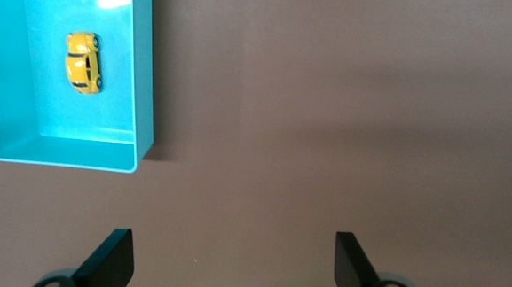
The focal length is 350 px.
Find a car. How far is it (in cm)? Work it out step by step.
Location: (83, 64)
Endpoints: (79, 31), (85, 93)
Size in the image = √((85 - 79)² + (93 - 31)²) = 62 px
Actual size ≈ 10.3 cm
Distance from the camera = focal length · actual size / size in the image = 350 · 10.3 / 62 = 58.1 cm
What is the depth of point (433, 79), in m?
0.568
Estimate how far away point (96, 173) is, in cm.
65.3
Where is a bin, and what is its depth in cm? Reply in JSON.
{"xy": [145, 65], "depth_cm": 55.2}
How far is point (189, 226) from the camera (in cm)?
67.0
